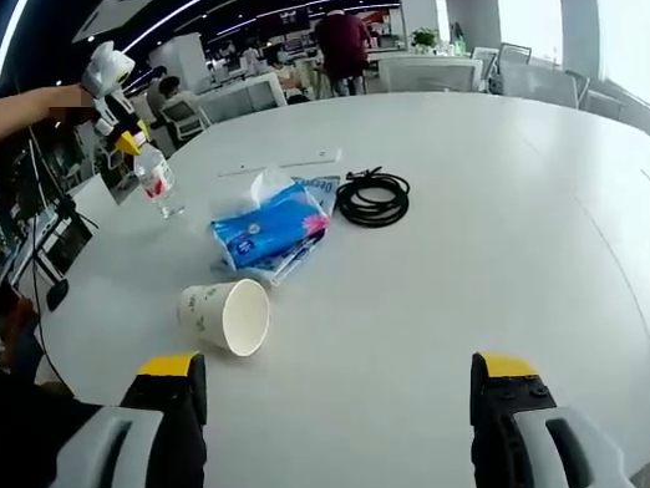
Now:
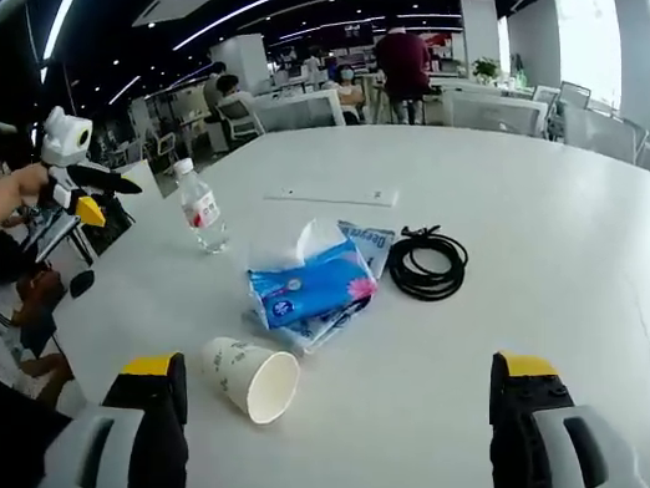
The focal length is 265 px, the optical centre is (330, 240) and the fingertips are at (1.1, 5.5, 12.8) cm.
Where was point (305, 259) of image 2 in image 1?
[260, 202]
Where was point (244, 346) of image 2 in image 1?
[214, 284]
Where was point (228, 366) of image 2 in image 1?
[202, 303]
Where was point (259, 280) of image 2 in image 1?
[222, 229]
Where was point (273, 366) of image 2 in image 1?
[241, 292]
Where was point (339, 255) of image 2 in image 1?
[290, 197]
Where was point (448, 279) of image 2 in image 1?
[394, 206]
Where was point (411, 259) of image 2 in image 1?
[358, 196]
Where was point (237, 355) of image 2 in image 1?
[208, 291]
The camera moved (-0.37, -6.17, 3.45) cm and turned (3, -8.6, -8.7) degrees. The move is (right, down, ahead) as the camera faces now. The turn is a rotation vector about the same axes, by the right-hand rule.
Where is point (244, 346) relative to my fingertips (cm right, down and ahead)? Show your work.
Same point in image 1: (214, 284)
Lens distortion: too large to triangulate
Estimated depth ~ 23.9 cm
Right of the camera ~ -8.6 cm
Down from the camera ~ 10.5 cm
Offset = (right, down, depth) - fingertips = (-8.6, 10.5, 23.9) - (1.1, 5.5, 12.8) = (-9.7, 5.0, 11.1) cm
Between the fingers? no
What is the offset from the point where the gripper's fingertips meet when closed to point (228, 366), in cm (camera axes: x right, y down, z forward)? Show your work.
Same point in image 1: (202, 303)
Lens distortion: too large to triangulate
Estimated depth ~ 21.7 cm
Right of the camera ~ -9.6 cm
Down from the camera ~ 11.9 cm
Offset = (right, down, depth) - fingertips = (-9.6, 11.9, 21.7) - (1.1, 5.5, 12.8) = (-10.7, 6.4, 8.9) cm
Between the fingers? no
